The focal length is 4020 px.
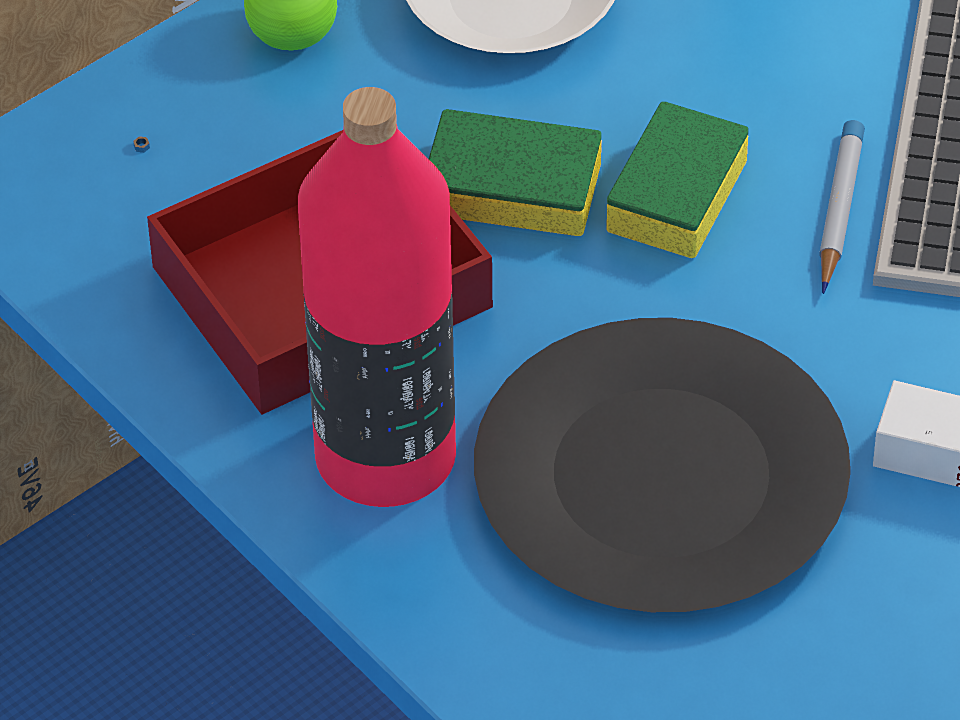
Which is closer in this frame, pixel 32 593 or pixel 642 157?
pixel 642 157

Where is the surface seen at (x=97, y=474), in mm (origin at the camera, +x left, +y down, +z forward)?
(324, 97, 3400)

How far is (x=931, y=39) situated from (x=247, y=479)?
0.574 metres

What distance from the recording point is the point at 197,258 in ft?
8.525

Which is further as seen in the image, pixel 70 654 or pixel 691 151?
pixel 70 654

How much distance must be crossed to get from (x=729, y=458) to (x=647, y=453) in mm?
51

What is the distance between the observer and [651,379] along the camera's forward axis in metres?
2.525

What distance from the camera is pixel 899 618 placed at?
2.411m

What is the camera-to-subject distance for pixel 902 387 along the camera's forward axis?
8.142 ft

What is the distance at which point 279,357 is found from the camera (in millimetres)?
2487

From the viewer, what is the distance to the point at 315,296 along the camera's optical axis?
234.5 centimetres

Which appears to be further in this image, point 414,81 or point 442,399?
point 414,81

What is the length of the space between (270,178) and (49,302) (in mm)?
163

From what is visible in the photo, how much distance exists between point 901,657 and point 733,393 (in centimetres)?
21.9

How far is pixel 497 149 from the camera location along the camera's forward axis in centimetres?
261.9

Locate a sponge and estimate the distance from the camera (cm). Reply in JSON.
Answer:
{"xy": [518, 170], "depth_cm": 260.7}

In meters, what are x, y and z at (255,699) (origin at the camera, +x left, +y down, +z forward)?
(0.182, 0.276, 3.263)

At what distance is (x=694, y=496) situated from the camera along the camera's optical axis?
8.096ft
